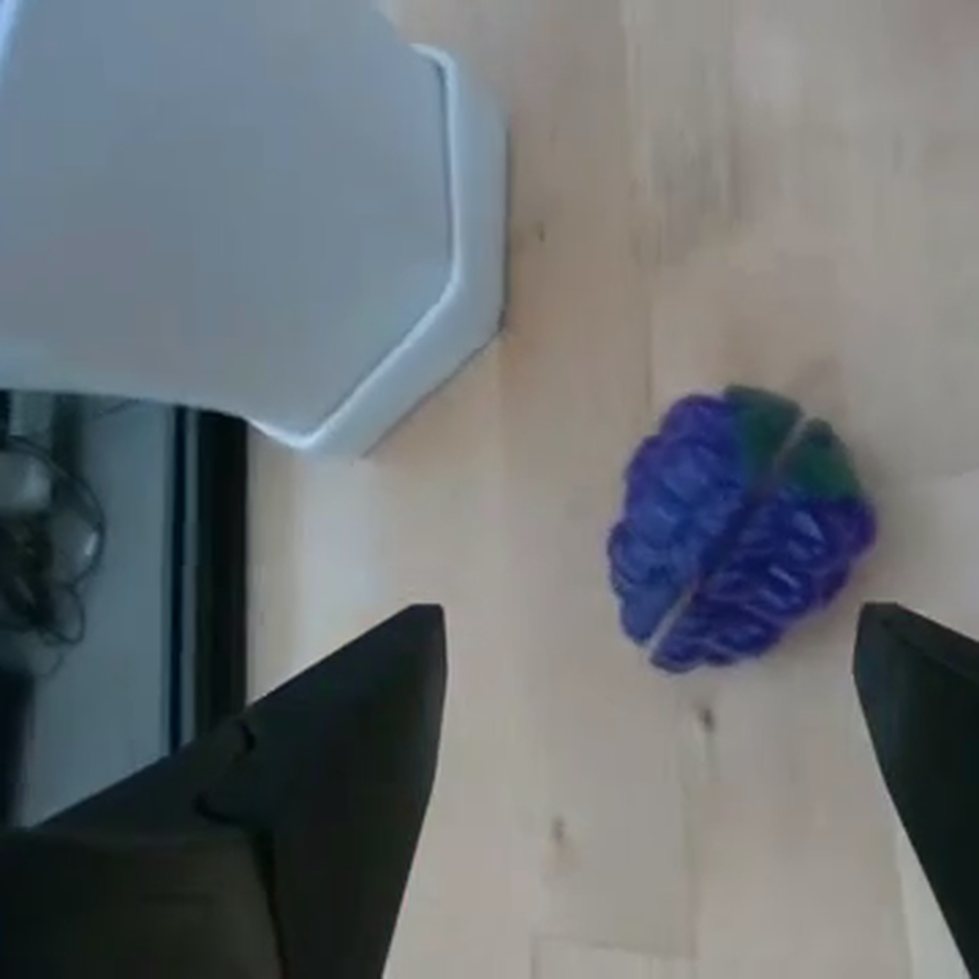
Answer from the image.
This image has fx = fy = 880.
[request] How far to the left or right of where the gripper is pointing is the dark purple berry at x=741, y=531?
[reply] right 1.9 centimetres
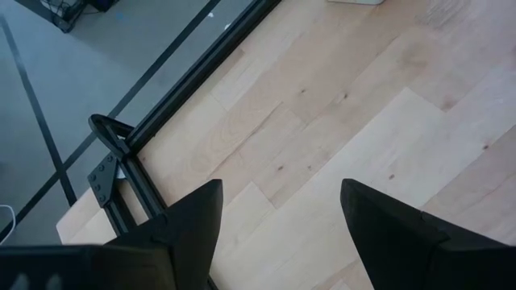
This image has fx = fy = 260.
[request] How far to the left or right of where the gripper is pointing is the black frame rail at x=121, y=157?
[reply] left 20.8 centimetres
